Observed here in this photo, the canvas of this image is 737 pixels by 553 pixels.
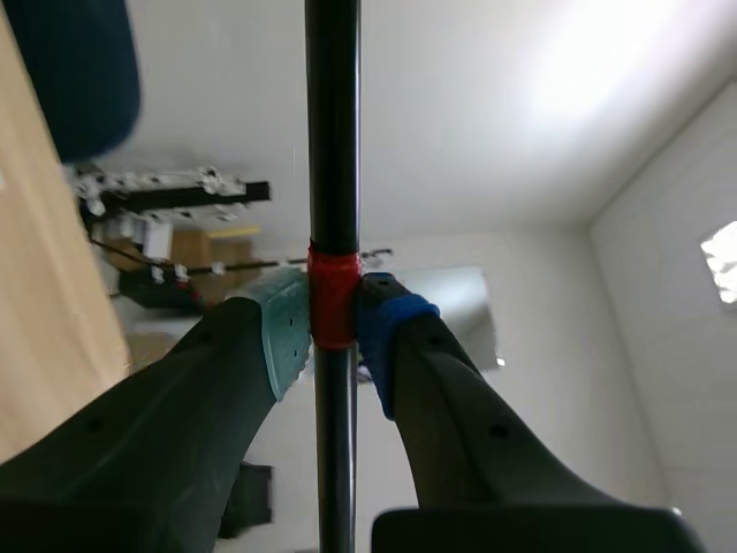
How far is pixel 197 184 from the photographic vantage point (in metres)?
1.76

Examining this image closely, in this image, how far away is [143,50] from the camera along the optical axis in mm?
1343

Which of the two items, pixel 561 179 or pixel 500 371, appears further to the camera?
pixel 500 371

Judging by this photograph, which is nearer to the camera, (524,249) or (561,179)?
(561,179)

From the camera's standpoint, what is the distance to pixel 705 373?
1976 mm

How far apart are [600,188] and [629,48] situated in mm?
957

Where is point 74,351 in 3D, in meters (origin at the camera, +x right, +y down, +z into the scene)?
(-0.340, 0.088, 0.502)

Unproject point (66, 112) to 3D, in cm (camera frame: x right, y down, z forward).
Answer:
(-35.3, -18.4, 50.6)

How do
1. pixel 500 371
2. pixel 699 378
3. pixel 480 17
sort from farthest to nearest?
pixel 500 371
pixel 699 378
pixel 480 17

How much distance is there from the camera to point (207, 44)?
1.35m

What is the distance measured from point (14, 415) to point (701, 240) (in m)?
2.27

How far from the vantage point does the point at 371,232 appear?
2.61m

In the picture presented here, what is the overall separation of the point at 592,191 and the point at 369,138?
1309mm

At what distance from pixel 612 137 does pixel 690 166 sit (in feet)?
1.11

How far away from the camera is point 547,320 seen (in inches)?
102.56

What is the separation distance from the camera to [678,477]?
2232 millimetres

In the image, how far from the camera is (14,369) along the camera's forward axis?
41.2cm

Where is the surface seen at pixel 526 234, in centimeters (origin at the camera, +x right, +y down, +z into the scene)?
(92.8, -24.2, 276.5)

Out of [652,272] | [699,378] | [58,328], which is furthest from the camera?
[652,272]

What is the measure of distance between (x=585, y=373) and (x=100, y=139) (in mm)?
2597

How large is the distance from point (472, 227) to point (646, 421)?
1428 millimetres

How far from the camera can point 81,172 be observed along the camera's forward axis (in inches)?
65.80
